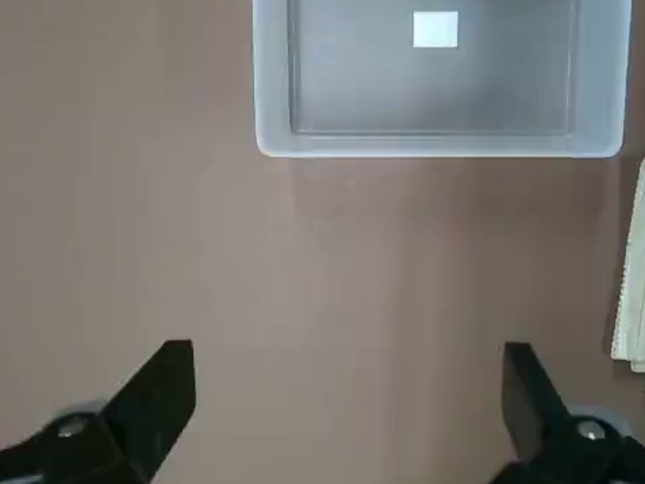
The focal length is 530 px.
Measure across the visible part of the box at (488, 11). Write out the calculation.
Real size ≈ 32.5 cm
Edges: (253, 11), (630, 11)
Size in pixels = 630 − 253 = 377 px
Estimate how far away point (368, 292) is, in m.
0.587
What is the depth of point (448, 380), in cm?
60.0
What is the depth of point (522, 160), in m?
0.564
